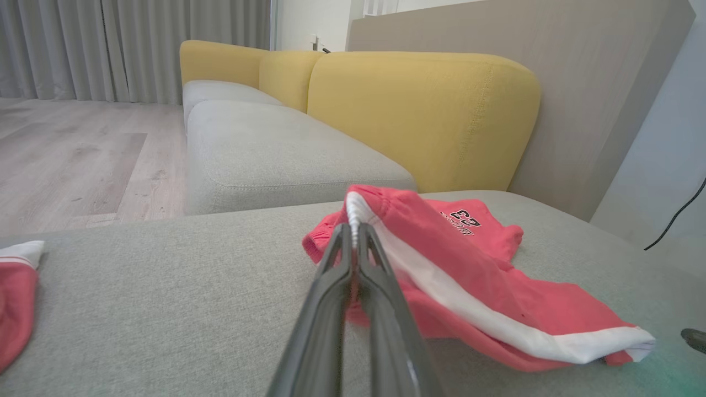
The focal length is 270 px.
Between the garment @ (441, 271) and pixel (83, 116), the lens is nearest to the garment @ (441, 271).
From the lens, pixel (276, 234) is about 31 centimetres away.
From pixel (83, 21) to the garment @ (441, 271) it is 378 centimetres.
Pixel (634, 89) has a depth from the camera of 64 centimetres.
